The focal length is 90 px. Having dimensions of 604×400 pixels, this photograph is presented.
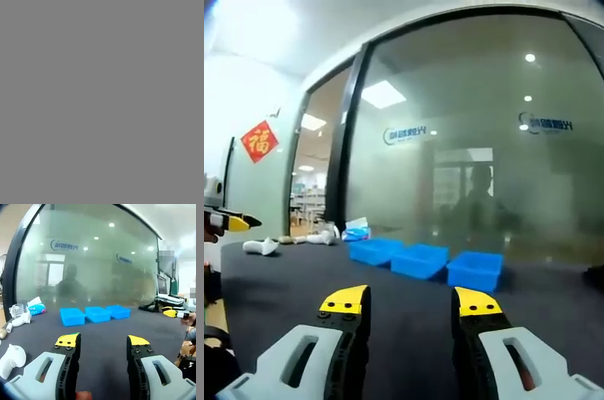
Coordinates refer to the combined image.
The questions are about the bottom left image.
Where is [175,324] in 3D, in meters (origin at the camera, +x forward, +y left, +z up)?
(0.386, -0.505, -0.158)

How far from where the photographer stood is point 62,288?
63.4 centimetres

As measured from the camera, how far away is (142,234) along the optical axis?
89.8cm

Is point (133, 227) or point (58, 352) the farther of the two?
point (133, 227)

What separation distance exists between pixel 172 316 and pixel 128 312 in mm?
328

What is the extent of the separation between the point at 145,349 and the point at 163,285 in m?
1.09

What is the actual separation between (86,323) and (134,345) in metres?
0.40

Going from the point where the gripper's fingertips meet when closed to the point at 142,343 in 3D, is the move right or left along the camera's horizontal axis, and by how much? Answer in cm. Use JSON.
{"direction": "right", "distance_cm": 3.9}

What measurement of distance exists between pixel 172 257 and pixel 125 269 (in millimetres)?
874

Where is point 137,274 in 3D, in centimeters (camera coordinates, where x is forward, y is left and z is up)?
(96.1, -48.0, 33.7)

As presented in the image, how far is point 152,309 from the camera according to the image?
72.6 centimetres

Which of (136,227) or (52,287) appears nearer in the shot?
(52,287)

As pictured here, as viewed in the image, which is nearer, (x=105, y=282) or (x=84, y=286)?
(x=84, y=286)

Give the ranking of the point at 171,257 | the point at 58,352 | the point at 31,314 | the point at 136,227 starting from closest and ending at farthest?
the point at 58,352 < the point at 31,314 < the point at 171,257 < the point at 136,227

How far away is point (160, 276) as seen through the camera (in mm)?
782

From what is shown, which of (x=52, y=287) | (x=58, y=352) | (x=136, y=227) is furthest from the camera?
(x=136, y=227)

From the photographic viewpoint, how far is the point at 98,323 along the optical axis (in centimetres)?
47.2

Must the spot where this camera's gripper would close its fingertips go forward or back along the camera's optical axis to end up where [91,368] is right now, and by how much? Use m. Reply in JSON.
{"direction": "forward", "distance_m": 0.046}

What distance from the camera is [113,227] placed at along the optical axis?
2.298 ft

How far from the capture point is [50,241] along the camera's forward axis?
497 millimetres

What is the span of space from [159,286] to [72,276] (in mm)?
864

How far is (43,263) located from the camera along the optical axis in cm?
52.1

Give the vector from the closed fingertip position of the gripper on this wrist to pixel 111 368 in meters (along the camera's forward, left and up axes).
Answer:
(0.045, -0.021, -0.124)

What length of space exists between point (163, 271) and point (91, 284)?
73.8 cm

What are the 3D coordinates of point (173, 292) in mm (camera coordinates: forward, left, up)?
(1135, -1373, 165)

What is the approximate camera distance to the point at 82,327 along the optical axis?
1.324ft

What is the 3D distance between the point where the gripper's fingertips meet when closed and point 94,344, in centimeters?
18.9
